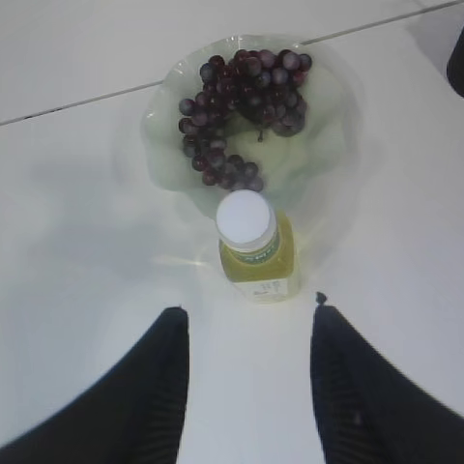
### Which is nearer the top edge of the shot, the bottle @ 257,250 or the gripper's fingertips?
the bottle @ 257,250

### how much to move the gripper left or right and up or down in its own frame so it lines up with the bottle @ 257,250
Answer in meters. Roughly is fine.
right by 0.01 meters; down by 0.07 meters

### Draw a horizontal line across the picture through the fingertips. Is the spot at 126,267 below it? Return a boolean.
false

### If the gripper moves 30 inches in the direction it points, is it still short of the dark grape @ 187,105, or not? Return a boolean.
false

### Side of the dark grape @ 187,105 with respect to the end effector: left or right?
left

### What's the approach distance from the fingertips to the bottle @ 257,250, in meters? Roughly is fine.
about 0.20 meters

